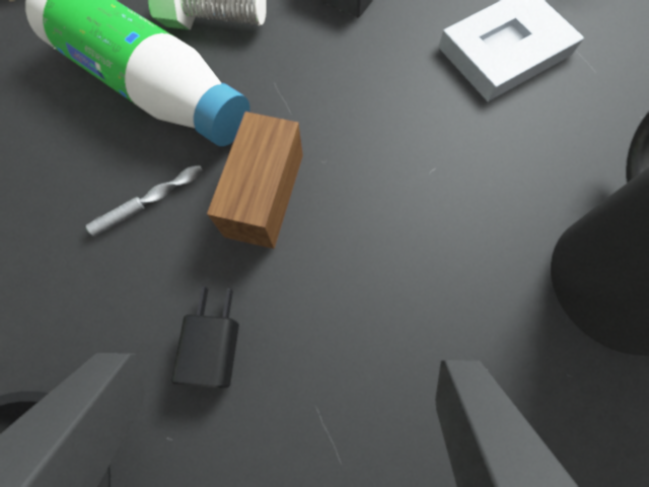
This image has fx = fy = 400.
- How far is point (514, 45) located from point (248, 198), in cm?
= 18.6
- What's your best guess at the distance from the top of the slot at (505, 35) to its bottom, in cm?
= 0.6
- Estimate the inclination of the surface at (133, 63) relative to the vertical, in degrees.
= 60
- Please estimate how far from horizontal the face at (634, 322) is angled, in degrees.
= 88
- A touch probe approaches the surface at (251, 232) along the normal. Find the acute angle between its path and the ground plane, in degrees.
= 0
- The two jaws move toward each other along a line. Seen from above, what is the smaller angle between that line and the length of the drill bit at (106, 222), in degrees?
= 35
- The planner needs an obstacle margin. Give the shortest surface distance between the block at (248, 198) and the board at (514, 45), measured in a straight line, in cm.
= 11.5
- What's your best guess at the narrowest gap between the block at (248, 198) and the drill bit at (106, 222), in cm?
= 2.3
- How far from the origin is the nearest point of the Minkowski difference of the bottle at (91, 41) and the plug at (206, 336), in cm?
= 7.7
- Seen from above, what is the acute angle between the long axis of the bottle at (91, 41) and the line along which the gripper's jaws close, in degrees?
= 35
